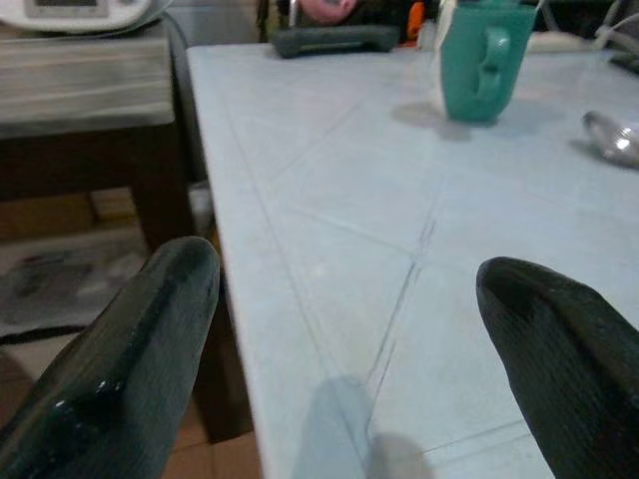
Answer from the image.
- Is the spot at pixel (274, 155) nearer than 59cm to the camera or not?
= Yep
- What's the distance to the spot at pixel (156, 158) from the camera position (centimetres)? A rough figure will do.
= 44
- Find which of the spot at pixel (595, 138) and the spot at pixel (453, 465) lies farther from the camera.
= spot at pixel (595, 138)
